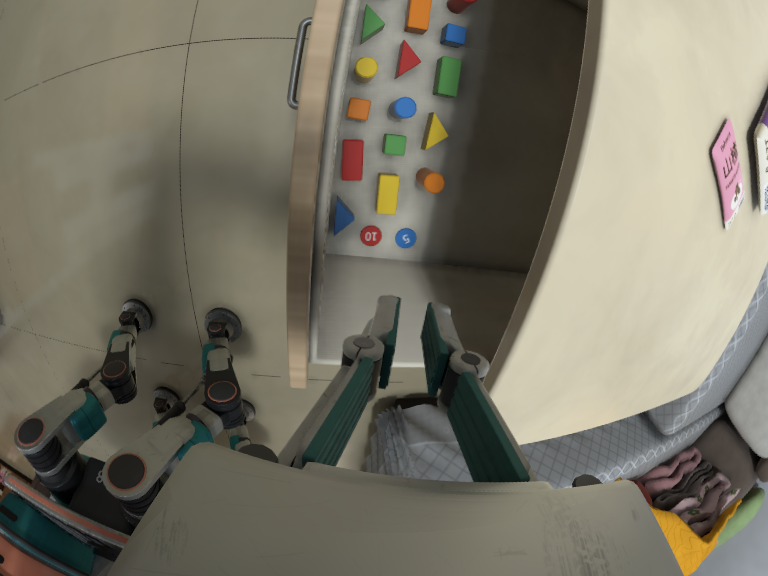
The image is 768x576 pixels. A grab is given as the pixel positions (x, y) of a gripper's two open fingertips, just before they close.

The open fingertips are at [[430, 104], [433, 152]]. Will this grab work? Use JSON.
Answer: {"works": true}

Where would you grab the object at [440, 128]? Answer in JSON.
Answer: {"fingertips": [[418, 128], [449, 136]]}

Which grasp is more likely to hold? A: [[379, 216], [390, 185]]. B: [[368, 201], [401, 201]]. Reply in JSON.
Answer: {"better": "B", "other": "finger_hits_object"}

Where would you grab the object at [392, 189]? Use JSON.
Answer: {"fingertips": [[368, 190], [402, 192]]}

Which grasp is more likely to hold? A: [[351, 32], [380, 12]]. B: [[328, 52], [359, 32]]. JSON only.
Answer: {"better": "A", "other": "finger_hits_object"}

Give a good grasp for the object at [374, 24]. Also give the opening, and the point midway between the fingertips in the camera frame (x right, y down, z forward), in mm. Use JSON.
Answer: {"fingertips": [[355, 26], [389, 32]], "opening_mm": 49, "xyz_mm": [-16, -365, 335]}

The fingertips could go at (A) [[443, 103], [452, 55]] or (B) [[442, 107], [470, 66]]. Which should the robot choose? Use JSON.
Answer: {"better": "A", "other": "slips"}

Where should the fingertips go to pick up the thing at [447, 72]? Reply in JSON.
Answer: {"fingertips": [[427, 74], [460, 82]]}

